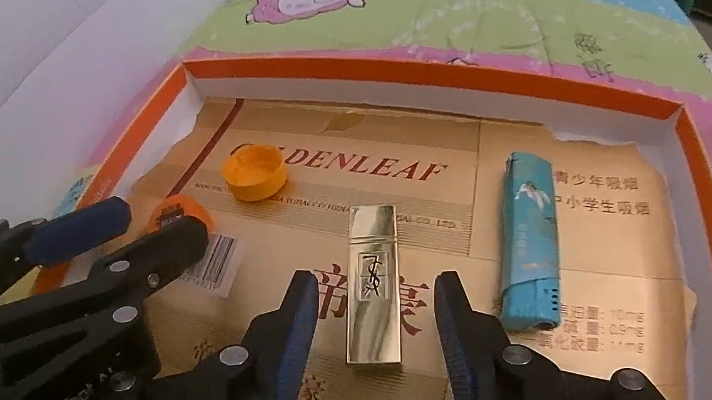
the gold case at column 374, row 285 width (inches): 0.7
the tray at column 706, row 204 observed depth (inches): 5.0
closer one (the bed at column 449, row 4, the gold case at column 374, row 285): gold case
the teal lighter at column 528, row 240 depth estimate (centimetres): 13.9
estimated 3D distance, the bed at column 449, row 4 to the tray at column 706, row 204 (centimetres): 24.6
